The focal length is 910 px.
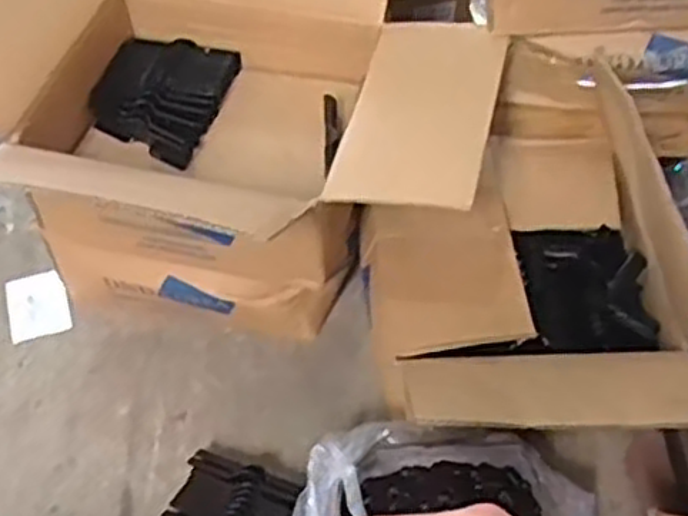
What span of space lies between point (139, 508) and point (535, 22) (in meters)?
0.63

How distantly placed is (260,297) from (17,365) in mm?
297

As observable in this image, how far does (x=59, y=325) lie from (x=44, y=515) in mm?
238

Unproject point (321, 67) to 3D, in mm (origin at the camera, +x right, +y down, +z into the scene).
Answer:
(-25, -216, 1044)

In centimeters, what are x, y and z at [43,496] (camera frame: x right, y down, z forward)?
(-29.9, 23.9, 90.8)

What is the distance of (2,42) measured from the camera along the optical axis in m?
0.91

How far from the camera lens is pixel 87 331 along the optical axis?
1.05 meters

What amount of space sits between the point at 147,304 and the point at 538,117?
1.634 feet

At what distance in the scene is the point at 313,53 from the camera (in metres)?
1.04

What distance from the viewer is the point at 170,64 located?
1020mm

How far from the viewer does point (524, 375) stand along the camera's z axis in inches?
29.75

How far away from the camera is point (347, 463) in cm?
77.2

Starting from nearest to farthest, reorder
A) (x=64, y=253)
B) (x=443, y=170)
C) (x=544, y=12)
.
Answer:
(x=443, y=170) → (x=544, y=12) → (x=64, y=253)

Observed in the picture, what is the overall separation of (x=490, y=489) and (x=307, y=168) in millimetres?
381

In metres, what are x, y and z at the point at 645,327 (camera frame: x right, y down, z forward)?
(0.305, 0.070, 0.906)

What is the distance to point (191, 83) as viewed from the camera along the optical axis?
1.02 m

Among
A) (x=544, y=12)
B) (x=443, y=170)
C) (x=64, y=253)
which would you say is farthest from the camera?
(x=64, y=253)

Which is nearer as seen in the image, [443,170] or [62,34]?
[443,170]

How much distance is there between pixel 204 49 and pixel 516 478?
0.59m

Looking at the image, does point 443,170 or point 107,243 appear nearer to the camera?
point 443,170

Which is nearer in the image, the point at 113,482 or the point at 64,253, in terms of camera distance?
the point at 113,482

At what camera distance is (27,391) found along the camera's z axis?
992mm

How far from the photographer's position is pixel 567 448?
3.017 ft
